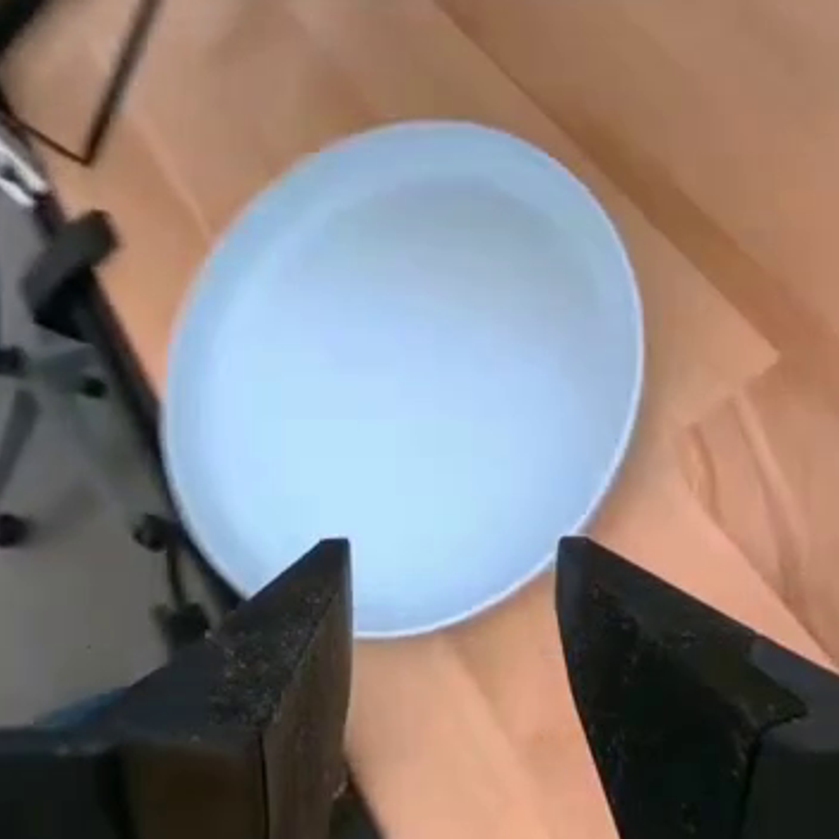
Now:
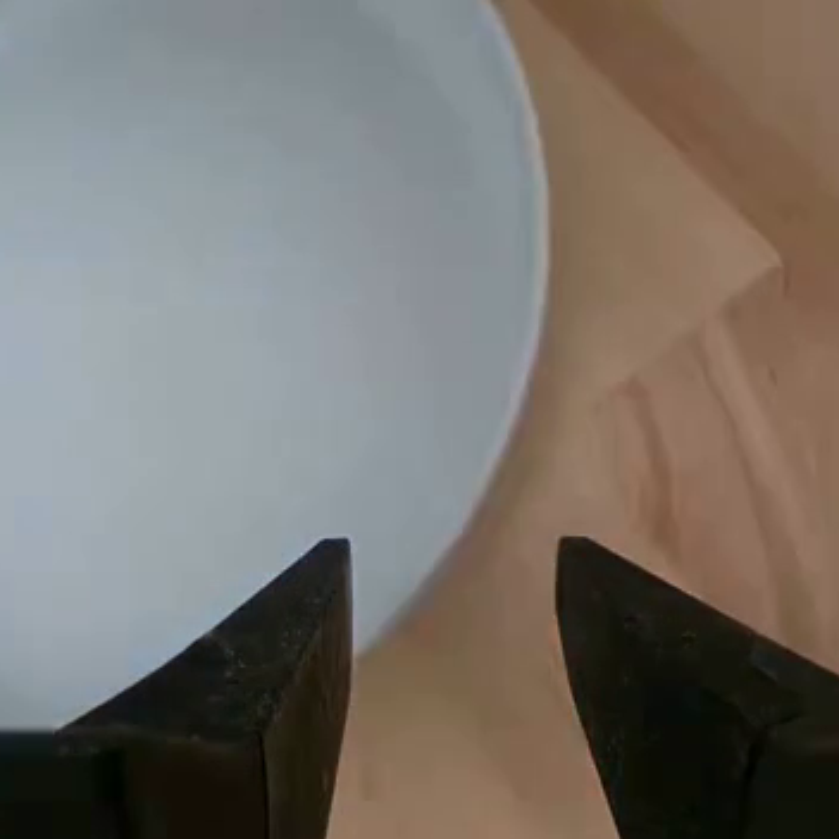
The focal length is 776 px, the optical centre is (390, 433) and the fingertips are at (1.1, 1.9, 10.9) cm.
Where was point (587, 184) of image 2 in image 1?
[666, 310]
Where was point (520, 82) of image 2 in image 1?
[622, 250]
